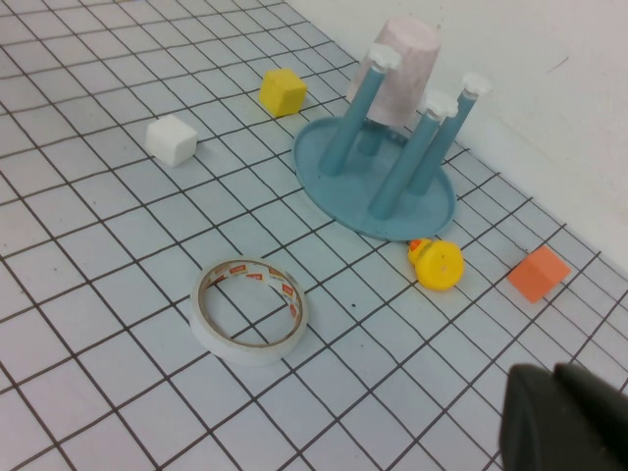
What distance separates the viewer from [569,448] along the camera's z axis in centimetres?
8.2

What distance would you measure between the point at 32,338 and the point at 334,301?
0.233 m

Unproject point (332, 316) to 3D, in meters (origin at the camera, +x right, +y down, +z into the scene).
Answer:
(0.022, 0.062, 0.495)

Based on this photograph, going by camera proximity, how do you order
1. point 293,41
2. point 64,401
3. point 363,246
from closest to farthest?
point 64,401 → point 363,246 → point 293,41

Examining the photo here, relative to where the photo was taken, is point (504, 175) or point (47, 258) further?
point (504, 175)

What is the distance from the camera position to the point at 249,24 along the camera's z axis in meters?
0.780

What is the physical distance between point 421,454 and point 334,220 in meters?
0.234

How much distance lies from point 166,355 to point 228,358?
44 millimetres

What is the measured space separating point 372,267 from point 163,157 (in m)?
0.222

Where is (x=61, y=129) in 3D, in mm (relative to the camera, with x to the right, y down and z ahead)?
(-223, -103, 545)

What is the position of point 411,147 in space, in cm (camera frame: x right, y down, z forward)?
(9.7, -8.8, 54.8)

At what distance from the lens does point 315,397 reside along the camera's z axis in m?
0.439

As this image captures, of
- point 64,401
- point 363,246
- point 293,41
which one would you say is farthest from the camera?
point 293,41

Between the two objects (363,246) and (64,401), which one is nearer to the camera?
(64,401)

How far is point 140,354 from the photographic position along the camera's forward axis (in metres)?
0.418

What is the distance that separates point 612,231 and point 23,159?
1.997 ft

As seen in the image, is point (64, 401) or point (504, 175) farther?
point (504, 175)

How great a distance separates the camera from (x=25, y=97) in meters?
0.555

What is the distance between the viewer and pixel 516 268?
23.47 inches

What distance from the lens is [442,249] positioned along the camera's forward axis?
1.752 ft

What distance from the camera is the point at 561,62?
634 millimetres

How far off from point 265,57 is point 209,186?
0.856 feet

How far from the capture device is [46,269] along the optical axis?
1.449 ft
